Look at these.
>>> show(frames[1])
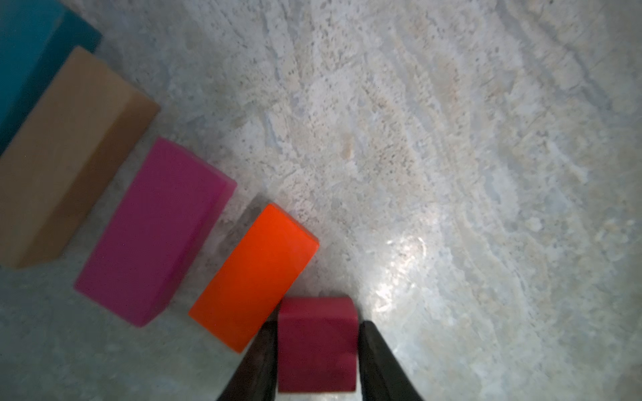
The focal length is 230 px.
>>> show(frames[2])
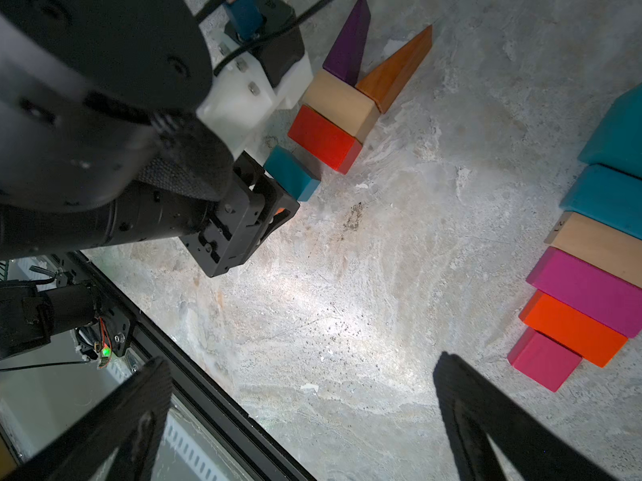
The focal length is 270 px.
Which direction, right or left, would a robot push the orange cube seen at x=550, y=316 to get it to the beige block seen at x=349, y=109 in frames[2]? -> left
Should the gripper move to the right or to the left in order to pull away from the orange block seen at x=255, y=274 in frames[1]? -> right
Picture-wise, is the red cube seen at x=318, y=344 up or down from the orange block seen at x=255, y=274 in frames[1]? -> down
